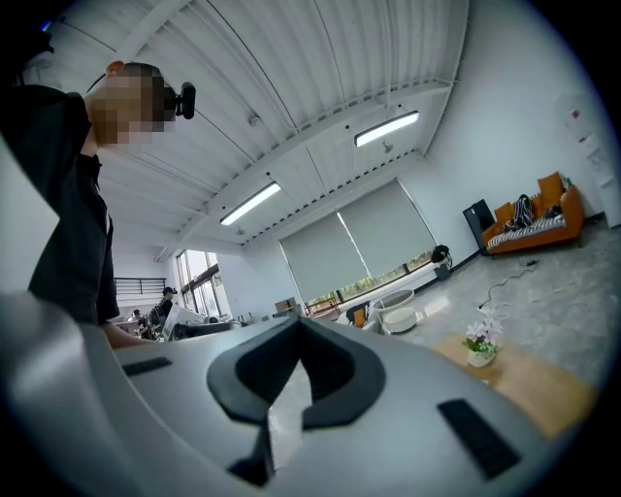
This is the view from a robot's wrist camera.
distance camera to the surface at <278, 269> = 4.0 meters
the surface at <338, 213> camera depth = 3.8 meters
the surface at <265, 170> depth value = 1.9 meters
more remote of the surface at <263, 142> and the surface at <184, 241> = the surface at <184, 241>
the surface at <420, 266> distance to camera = 3.0 meters
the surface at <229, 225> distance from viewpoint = 3.2 meters
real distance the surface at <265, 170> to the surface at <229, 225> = 1.8 meters
